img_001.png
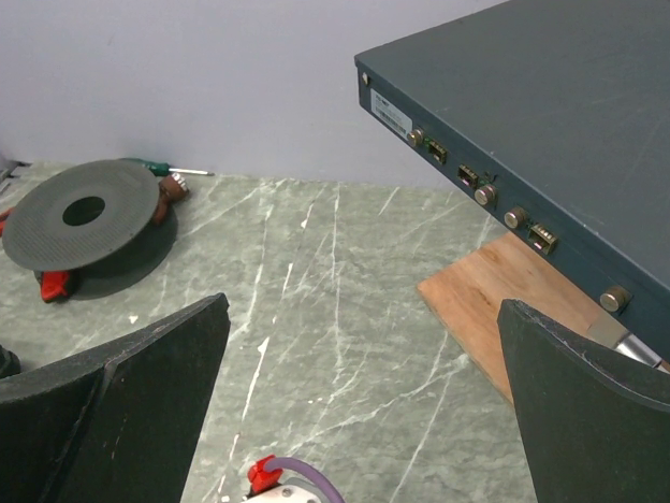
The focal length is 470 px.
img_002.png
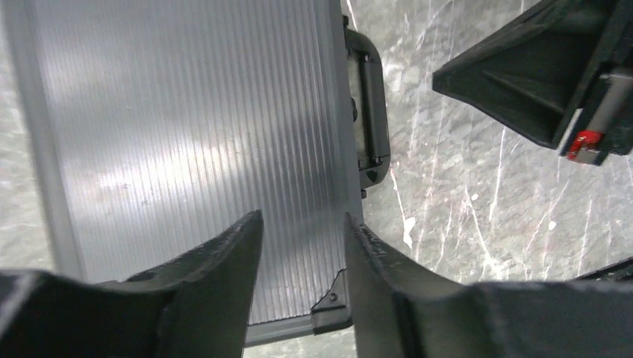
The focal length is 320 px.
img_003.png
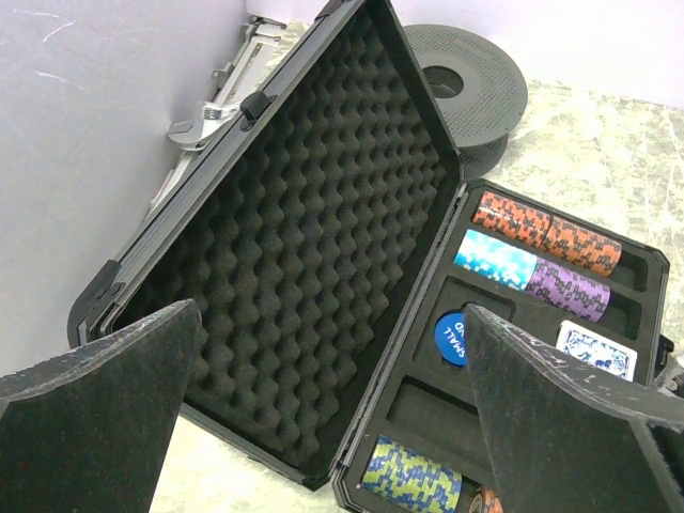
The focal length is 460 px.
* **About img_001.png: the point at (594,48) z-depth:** 32.5cm
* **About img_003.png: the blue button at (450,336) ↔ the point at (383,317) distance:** 6.5cm
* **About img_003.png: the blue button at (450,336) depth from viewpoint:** 41.2cm
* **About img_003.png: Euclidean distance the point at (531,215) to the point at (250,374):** 29.8cm
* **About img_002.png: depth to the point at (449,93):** 19.7cm
